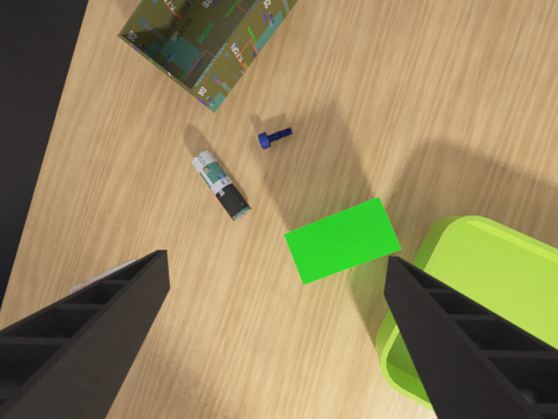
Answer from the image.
est. distance the tray at (484, 276) to the block at (342, 241): 13.4 cm
viewer distance to the tray at (484, 276): 28.7 cm
the bolt at (273, 137) distance to camera: 31.6 cm
nearer item, the block at (342, 241) vs the battery at (221, 185): The block
range delta the surface at (228, 363) minus the surface at (443, 236): 7.3 cm
the bin at (200, 37) z distance from camera: 33.9 cm
range to the surface at (174, 211): 34.4 cm
